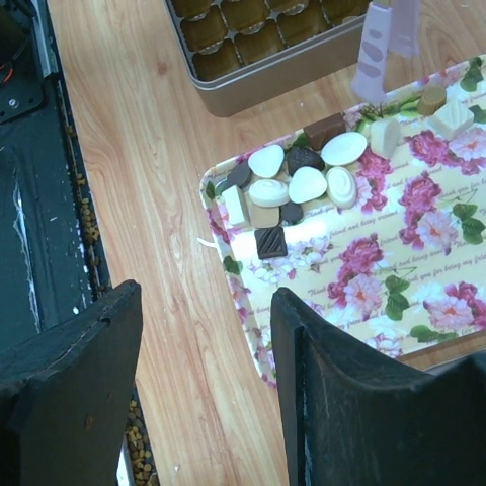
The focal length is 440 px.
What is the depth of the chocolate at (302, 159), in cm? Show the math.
Actual size ≈ 3.0 cm
Edges: (287, 162), (319, 156)
Size in pixels = √((319 − 287)² + (162 − 156)²) = 33 px
Distance from the camera = focal length × actual size ÷ size in pixels = 440 × 3.0 ÷ 33 = 40.0 cm
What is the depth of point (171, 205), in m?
0.437
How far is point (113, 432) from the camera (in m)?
0.110
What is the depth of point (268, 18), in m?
0.406
